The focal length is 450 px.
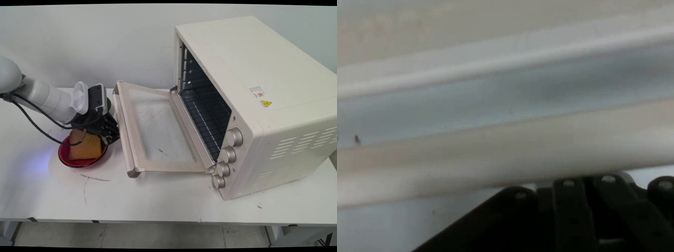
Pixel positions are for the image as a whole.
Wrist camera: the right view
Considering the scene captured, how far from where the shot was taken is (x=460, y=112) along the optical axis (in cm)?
29.6

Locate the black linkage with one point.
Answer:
(592, 244)

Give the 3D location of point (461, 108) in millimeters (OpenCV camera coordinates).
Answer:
(-29, -12, 296)

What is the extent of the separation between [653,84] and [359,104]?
0.197 metres

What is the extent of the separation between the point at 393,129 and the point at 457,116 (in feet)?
0.146

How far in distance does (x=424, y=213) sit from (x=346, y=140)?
7.6cm

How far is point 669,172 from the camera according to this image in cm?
25.7

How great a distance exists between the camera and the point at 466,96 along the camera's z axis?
0.295 meters

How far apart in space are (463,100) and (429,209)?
0.239 feet

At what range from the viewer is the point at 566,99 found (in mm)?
308

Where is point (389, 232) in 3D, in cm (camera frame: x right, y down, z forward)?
(-7.2, 6.6, 28.3)

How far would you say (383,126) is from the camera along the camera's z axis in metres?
0.302

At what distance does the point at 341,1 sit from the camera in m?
0.320

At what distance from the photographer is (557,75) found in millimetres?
307

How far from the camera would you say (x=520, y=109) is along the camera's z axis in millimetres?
310
